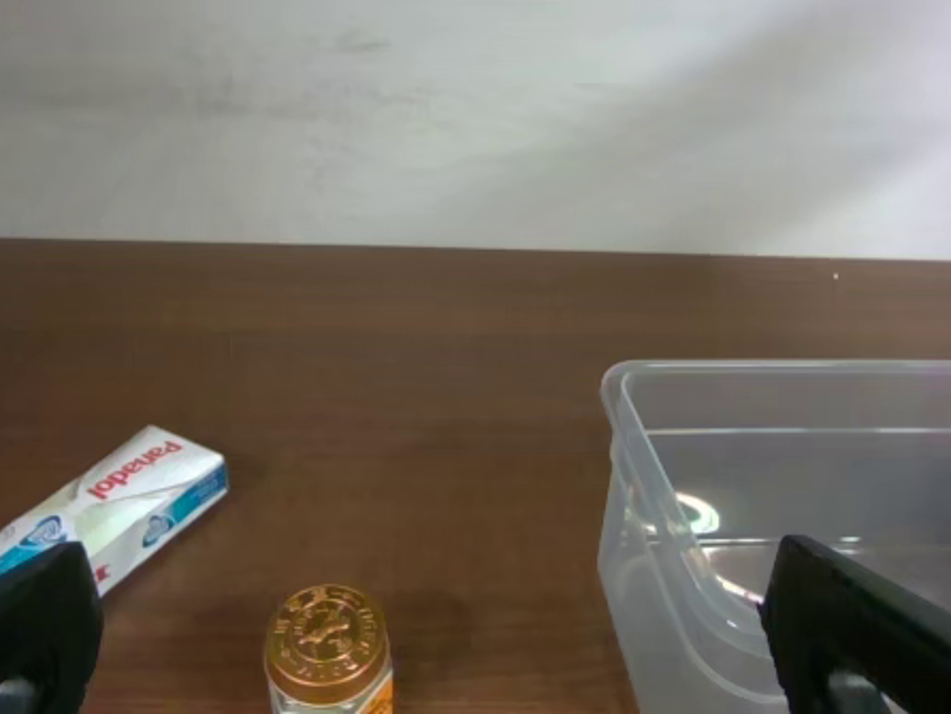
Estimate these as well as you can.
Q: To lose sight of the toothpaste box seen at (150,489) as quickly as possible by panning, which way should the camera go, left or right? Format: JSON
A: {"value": "right"}
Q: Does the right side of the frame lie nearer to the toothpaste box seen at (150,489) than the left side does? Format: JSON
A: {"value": "no"}
